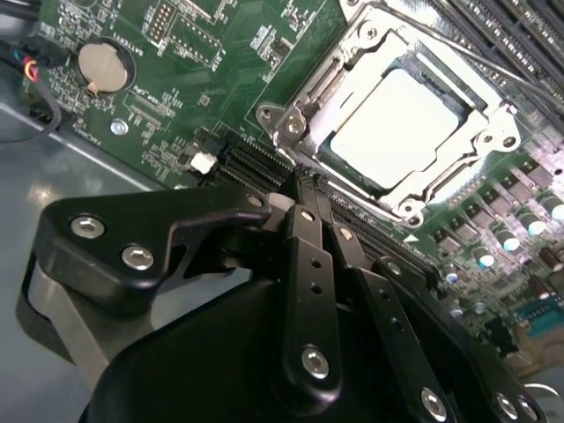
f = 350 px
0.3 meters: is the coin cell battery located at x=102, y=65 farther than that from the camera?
No.
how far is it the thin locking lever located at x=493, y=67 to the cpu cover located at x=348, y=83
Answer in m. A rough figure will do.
0.06
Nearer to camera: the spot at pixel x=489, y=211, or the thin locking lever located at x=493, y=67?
thin locking lever located at x=493, y=67
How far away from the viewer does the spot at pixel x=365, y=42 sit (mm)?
131
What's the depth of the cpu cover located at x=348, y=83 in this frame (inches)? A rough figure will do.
5
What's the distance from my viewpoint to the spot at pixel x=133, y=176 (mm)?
173
